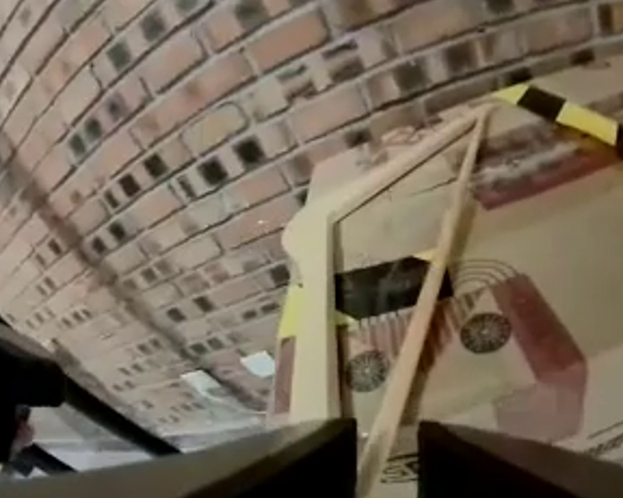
**Question:** How far apart are the bar at pixel 438,273 and the surface at 442,204 in real space, point to point (millimeters)?
**Answer:** Straight line: 82 mm.

**Question:** Could you check which is nearer to the camera, the surface at 273,241 or the surface at 323,328?
**Answer:** The surface at 323,328, by the look of it.

**Question:** The surface at 479,221 from the surface at 518,74, distance (millimeters)?
**Answer:** Looks like 359 mm.

**Question:** depth check: the bar at pixel 438,273 vs the surface at 327,5, which is farther
**Answer:** The surface at 327,5 is more distant.

